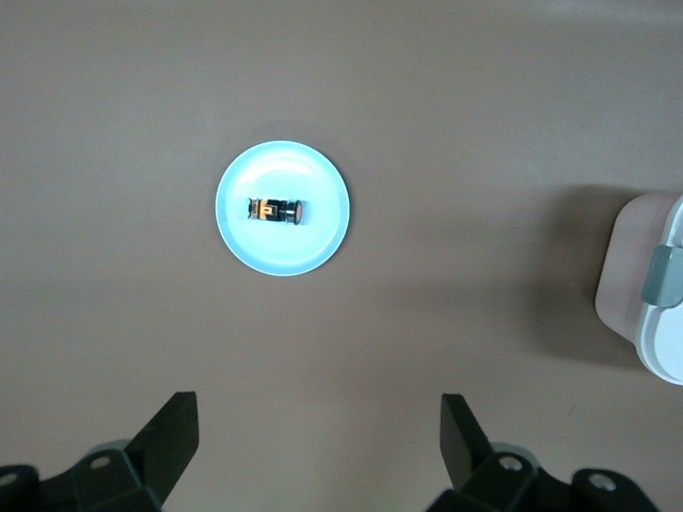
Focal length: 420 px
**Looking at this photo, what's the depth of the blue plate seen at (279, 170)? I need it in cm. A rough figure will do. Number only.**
57

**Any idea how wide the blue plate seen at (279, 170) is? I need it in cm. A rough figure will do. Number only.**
19

